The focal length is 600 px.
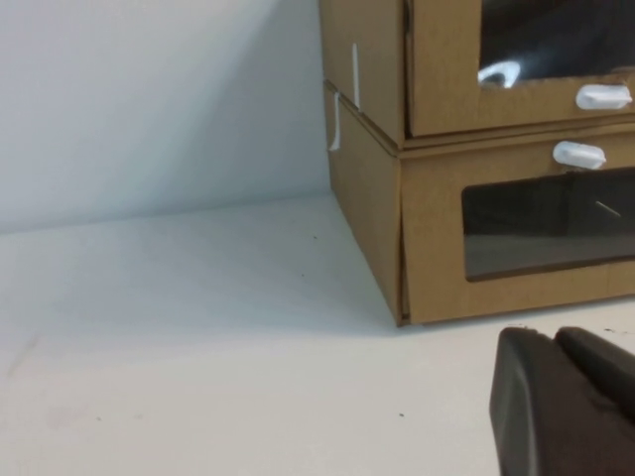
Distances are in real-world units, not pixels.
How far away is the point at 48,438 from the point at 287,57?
1.679ft

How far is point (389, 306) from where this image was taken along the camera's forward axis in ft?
1.70

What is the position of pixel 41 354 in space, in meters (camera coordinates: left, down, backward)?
(0.227, 0.092, -0.507)

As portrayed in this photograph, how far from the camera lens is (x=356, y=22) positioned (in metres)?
0.54

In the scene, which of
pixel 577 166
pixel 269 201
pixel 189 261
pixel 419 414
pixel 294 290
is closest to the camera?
pixel 419 414

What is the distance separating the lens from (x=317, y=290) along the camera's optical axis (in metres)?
0.57

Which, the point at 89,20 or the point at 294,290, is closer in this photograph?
the point at 294,290

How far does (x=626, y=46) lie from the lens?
0.43 meters

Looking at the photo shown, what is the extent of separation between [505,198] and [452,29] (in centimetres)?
13.7

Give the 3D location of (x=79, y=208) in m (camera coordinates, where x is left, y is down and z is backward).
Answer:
(0.300, -0.045, -0.782)

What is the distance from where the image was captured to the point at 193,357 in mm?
481

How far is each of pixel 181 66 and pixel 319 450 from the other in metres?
0.52

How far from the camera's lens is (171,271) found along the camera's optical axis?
632 millimetres

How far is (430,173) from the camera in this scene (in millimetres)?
444

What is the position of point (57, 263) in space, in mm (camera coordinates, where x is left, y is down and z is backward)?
(285, 22, -676)

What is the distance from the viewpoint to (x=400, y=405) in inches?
16.06

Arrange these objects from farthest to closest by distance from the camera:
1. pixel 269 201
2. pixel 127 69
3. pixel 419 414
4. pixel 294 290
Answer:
pixel 269 201, pixel 127 69, pixel 294 290, pixel 419 414

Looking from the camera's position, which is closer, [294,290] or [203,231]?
[294,290]

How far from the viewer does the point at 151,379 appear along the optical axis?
0.46m

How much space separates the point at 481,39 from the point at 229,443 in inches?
12.52

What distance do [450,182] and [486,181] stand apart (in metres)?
0.03

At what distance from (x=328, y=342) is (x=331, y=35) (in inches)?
13.95
